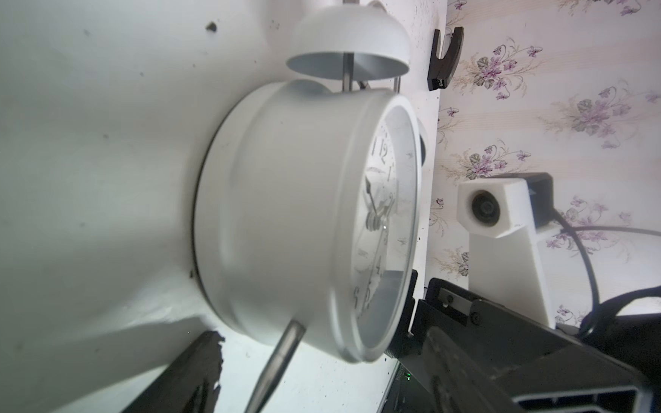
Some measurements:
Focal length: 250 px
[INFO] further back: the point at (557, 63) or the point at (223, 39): The point at (557, 63)
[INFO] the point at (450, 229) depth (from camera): 690mm
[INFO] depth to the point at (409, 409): 424mm
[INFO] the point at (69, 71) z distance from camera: 53mm
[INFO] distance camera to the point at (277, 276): 74mm
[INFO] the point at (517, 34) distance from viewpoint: 578mm
